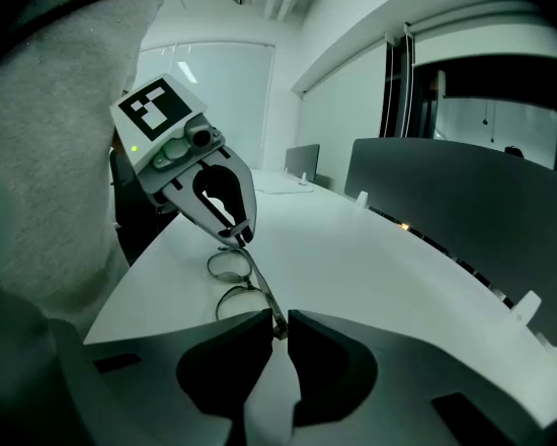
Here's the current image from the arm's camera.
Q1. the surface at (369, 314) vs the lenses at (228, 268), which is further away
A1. the lenses at (228, 268)

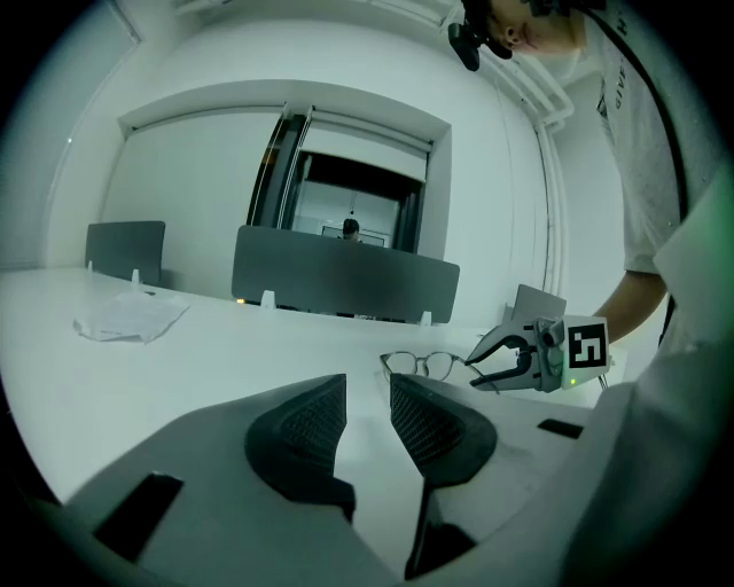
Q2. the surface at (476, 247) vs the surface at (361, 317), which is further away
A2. the surface at (476, 247)

